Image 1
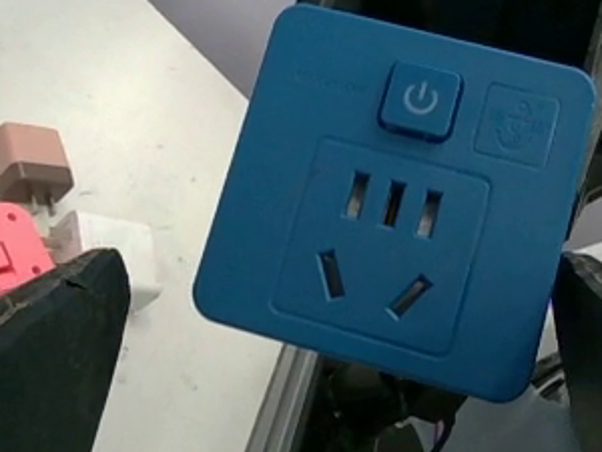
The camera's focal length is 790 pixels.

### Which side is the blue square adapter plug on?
right

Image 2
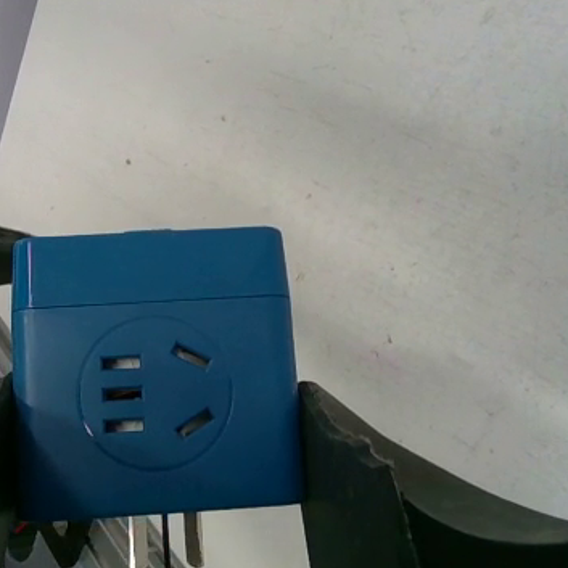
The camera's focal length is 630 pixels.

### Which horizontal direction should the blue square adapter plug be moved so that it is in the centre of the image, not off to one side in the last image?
right

